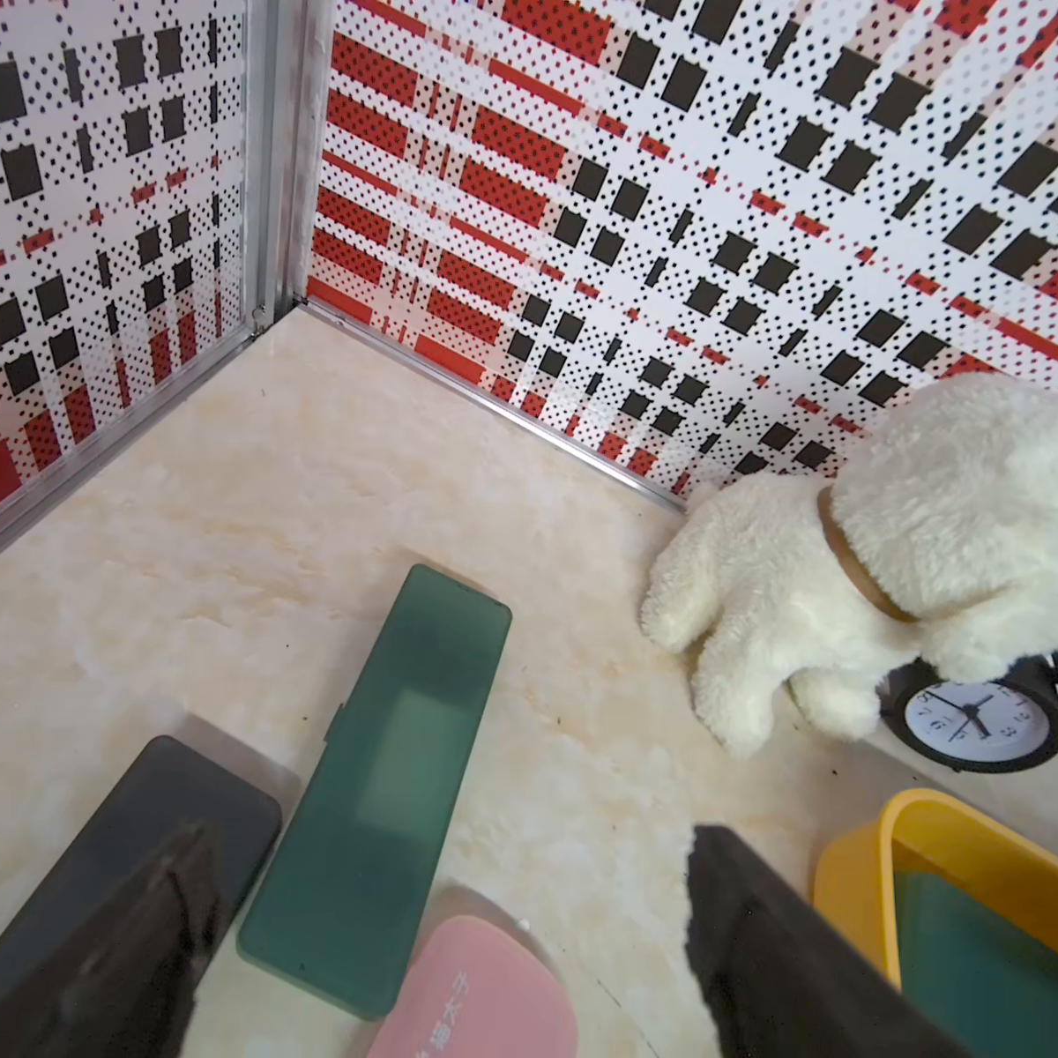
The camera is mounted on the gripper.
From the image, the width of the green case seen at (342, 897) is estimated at 7cm.
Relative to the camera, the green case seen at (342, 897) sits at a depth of 25cm.
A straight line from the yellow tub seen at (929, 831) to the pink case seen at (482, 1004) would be 26cm long.
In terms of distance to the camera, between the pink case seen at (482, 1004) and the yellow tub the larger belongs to the yellow tub.
